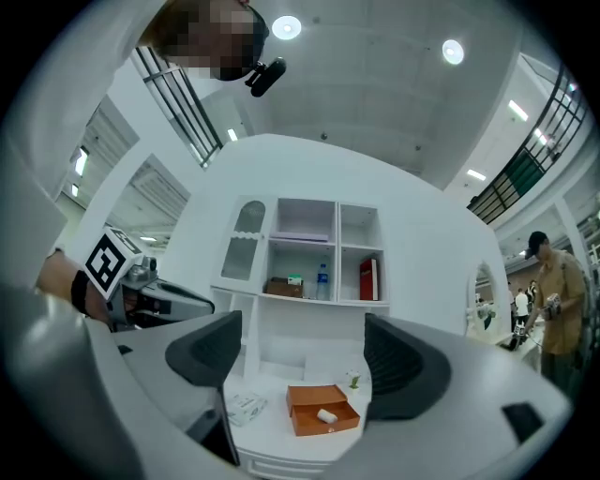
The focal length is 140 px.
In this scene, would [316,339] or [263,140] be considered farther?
[263,140]

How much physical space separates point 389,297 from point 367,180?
1.21 m

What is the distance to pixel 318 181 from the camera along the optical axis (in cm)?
140.1

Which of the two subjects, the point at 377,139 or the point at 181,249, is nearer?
the point at 181,249

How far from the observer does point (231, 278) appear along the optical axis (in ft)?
2.33

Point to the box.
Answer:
(309, 399)

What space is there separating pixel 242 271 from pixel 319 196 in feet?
3.14

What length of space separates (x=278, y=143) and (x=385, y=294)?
229.7cm

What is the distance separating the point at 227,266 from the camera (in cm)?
74.9

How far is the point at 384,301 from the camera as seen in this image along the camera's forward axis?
2.137 ft

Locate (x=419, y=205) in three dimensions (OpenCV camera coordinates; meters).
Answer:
(1.204, -0.357, 1.168)

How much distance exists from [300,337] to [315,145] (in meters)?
2.21

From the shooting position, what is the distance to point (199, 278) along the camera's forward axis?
41.51 inches

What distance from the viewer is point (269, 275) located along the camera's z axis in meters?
0.88

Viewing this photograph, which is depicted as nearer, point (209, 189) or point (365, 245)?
point (365, 245)

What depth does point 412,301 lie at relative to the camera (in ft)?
2.65

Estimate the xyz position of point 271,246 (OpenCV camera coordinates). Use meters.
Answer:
(-0.186, 0.033, 0.878)

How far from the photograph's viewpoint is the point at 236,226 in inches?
33.86
